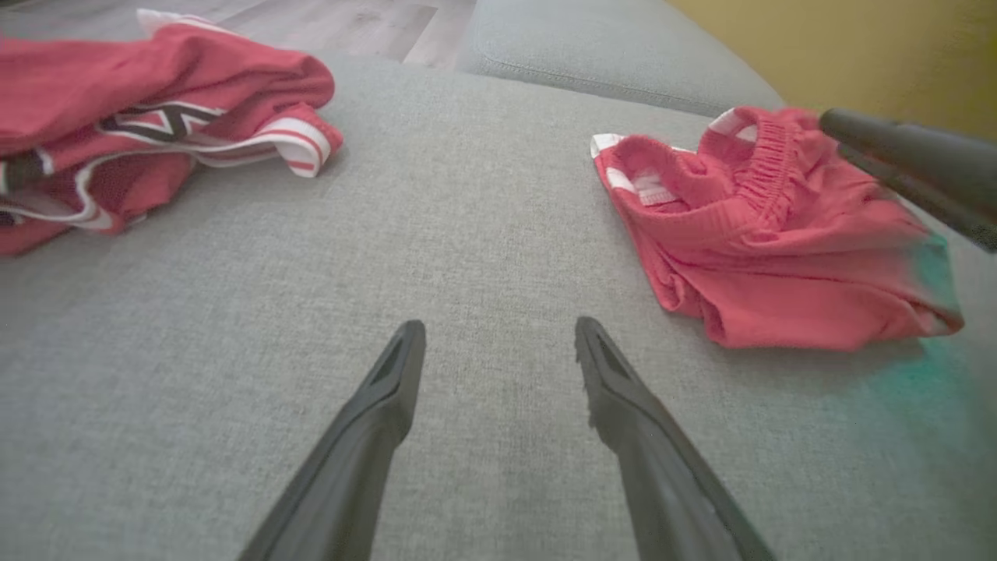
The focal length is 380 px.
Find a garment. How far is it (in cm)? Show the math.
Position in the image: (787, 252)
Edge pixels: (641, 261), (905, 208)
Apparent size = √((905 − 641)² + (261 − 208)²) = 269 px
Actual size ≈ 12.1 cm
Depth = focal length × actual size / apparent size = 380 × 12.1 / 269 = 17.1 cm
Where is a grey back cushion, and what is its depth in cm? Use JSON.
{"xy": [621, 49], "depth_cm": 57.2}
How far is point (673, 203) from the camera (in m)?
0.20
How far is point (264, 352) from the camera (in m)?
0.14
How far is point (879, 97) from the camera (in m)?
0.52
